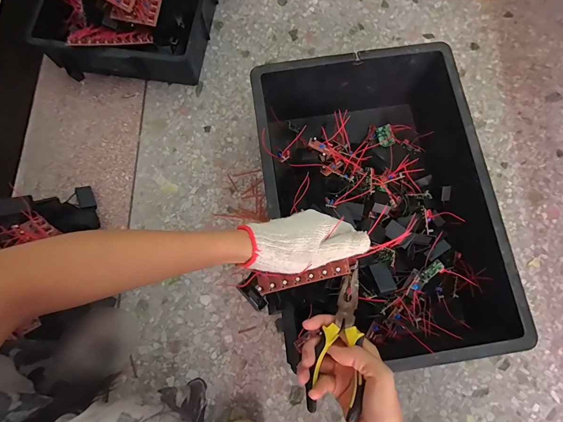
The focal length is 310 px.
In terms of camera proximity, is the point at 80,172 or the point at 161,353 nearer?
the point at 161,353

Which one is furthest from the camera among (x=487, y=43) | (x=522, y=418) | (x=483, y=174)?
(x=487, y=43)

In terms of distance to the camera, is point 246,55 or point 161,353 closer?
point 161,353

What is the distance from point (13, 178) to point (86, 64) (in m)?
0.29

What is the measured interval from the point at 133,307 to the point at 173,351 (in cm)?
11.7

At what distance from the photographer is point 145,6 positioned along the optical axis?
2.195ft

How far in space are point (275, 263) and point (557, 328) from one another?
24.80 inches

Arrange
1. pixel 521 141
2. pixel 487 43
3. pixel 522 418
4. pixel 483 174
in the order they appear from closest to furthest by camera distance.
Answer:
pixel 483 174, pixel 522 418, pixel 521 141, pixel 487 43

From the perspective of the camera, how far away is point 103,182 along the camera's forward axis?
691 mm

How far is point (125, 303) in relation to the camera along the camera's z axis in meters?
0.62

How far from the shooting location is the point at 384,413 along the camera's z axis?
28.2 cm

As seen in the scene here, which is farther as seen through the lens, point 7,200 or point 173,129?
point 173,129

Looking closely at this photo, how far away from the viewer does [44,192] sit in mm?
693

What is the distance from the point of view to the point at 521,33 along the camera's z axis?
0.76 m

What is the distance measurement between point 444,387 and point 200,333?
475 mm

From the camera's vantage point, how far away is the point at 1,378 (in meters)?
0.28

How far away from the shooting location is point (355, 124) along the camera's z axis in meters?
0.68

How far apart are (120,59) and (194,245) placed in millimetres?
539

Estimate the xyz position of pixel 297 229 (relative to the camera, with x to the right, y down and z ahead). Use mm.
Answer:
(18, 21, 342)

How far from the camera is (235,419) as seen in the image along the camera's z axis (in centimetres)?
55.9

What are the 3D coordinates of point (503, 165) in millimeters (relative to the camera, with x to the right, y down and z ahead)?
(498, -102, 674)

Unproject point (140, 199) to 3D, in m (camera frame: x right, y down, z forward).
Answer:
(-0.301, -0.023, 0.679)

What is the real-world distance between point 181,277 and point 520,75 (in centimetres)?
91.2
